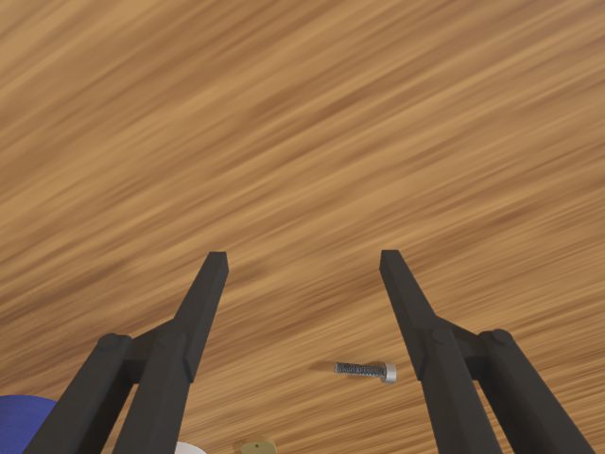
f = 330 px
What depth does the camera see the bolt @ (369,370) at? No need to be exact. 0.19 metres.
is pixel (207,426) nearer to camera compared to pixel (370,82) no
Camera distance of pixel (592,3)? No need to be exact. 0.11 metres.
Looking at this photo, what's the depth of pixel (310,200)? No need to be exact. Depth: 0.15 metres.
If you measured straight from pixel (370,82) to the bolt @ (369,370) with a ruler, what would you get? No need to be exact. It comes to 0.15 metres.
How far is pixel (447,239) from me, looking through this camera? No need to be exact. Approximately 0.16 metres.
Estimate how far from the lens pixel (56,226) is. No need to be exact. Depth: 0.15 metres.
